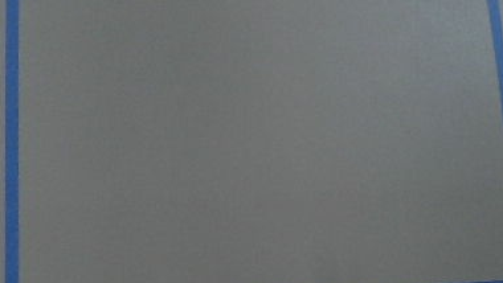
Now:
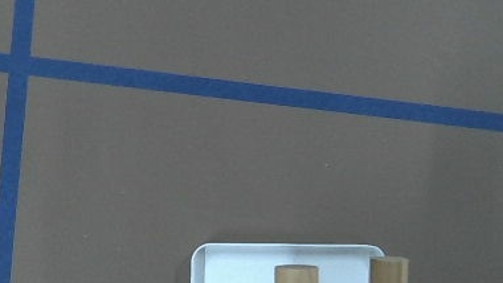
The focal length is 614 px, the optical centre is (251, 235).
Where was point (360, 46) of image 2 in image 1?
[253, 261]
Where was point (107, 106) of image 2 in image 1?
out of view
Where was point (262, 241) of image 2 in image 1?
out of view
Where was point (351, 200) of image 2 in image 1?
out of view
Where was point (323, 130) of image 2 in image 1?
out of view
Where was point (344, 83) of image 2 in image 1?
out of view
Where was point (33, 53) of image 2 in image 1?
out of view
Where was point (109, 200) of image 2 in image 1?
out of view
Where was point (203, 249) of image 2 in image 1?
out of view
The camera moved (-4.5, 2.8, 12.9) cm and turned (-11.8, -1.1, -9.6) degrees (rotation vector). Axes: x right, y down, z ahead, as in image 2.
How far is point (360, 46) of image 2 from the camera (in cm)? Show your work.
Match in image 1: (253, 261)
Lens distortion: small
Corrected for the turn = (253, 261) rotated by (11.8, 1.1, 9.6) degrees = (271, 135)
Disparity in x = 271 - 360 = -89 px
Pixels from centre = 271 - 251 = 20 px
Depth = (focal length · move right - pixels from centre · move ahead) / disparity = (614 · (-4.5) - 20 · 12.9) / (-89) = (-2763 - 258) / (-89) = -3021 / (-89) = 33.9 cm
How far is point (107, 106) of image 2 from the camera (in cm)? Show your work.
Match in image 1: out of view, so can't triangulate
Depth by eye ≈ 32.6 cm
